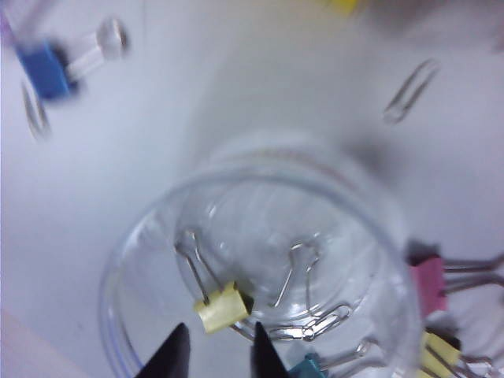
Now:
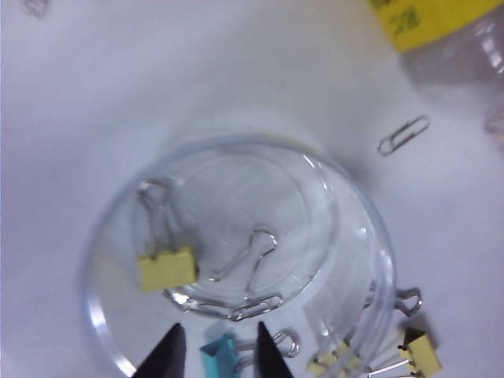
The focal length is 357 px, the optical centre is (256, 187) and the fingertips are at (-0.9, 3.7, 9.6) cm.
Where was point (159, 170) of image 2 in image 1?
[181, 219]
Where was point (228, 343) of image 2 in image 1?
[312, 364]
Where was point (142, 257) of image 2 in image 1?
[197, 302]
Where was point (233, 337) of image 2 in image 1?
[315, 357]
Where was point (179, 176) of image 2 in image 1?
[202, 218]
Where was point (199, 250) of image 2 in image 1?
[247, 281]
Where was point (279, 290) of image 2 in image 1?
[344, 297]
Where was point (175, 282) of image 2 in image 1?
[233, 318]
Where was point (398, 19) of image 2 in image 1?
out of view
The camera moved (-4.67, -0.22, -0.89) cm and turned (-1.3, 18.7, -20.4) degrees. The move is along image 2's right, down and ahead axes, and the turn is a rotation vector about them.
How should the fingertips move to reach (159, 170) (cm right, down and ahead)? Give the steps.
In image 1: (181, 219)
Lens distortion: small
Corrected for the turn = (181, 219) rotated by (1.3, -18.7, 20.4) degrees = (42, 160)
Disparity in x = 42 - 159 = -117 px
Pixels from centre = 42 - 256 = -214 px
Depth = (focal length * move right - pixels from centre * move ahead) / disparity = (357 * (-4.67) - (-214) * (-0.89)) / (-117) = (-1667.19 - 190.46) / (-117) = -1857.65 / (-117) = 15.9 cm
Right of the camera = (x - centre x) * depth / focal length = (159 - 256) * 15.9 / 357 = -4.3 cm
Down from the camera = (y - centre y) * depth / focal length = (170 - 187) * 15.9 / 357 = -0.8 cm
Offset = (right, down, depth) - fingertips = (-4.3, -0.8, 15.9) - (-0.9, 3.7, 9.6) = (-3.4, -4.5, 6.3) cm
Would the fingertips close on that exact spot? no
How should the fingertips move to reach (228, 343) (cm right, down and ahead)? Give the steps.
In image 1: (312, 364)
Lens distortion: small
Corrected for the turn = (312, 364) rotated by (1.3, -18.7, 20.4) degrees = (131, 347)
Disparity in x = 131 - 228 = -97 px
Pixels from centre = 131 - 256 = -125 px
Depth = (focal length * move right - pixels from centre * move ahead) / disparity = (357 * (-4.67) - (-125) * (-0.89)) / (-97) = (-1667.19 - 111.25) / (-97) = -1778.44 / (-97) = 18.3 cm
Right of the camera = (x - centre x) * depth / focal length = (228 - 256) * 18.3 / 357 = -1.4 cm
Down from the camera = (y - centre y) * depth / focal length = (343 - 187) * 18.3 / 357 = 8.0 cm
Offset = (right, down, depth) - fingertips = (-1.4, 8.0, 18.3) - (-0.9, 3.7, 9.6) = (-0.5, 4.3, 8.7) cm
Would the fingertips close on that exact spot? no
